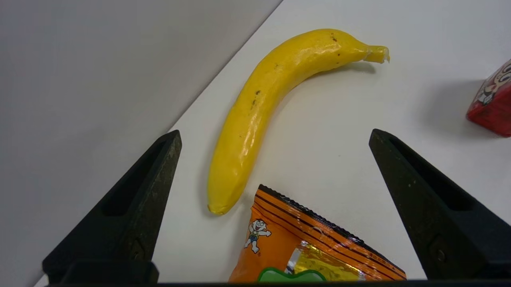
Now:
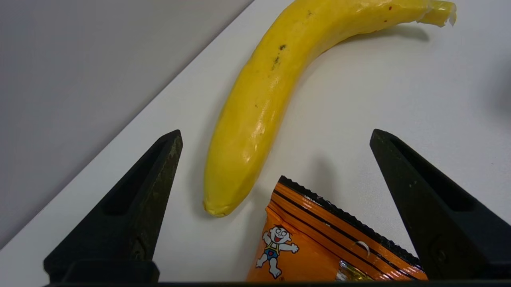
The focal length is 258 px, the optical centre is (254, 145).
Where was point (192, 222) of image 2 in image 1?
[200, 222]
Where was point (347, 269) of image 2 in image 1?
[306, 246]
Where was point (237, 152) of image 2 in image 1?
[228, 170]
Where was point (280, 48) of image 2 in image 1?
[256, 93]
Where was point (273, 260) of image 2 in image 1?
[254, 242]
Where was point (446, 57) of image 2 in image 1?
[389, 85]
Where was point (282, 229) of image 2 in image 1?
[261, 221]
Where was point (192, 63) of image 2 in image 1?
[195, 102]
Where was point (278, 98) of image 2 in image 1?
[256, 129]
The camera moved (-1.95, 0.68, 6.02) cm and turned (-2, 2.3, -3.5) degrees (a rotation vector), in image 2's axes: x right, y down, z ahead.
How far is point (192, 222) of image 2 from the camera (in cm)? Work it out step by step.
In image 1: (200, 222)
Lens distortion: small
With the camera's turn undone = (200, 222) rotated by (2, -2.3, 3.5) degrees = (185, 209)
Parallax in y = 209 - 222 = -13 px
Pixels from centre = 209 - 145 = 64 px
Depth = (focal length * move down - pixels from centre * move ahead) / parallax = (258 * 0.68 - 64 * 6.02) / (-13) = (175.44 - 385.28) / (-13) = -209.84 / (-13) = 16.1 cm
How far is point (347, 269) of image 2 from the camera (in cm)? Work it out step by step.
In image 1: (306, 246)
Lens distortion: small
With the camera's turn undone = (306, 246) rotated by (2, -2.3, 3.5) degrees = (289, 238)
Parallax in x = 289 - 347 = -58 px
Pixels from centre = 289 - 254 = 35 px
Depth = (focal length * move right - pixels from centre * move ahead) / parallax = (258 * (-1.95) - 35 * 6.02) / (-58) = (-503.1 - 210.7) / (-58) = -713.8 / (-58) = 12.3 cm
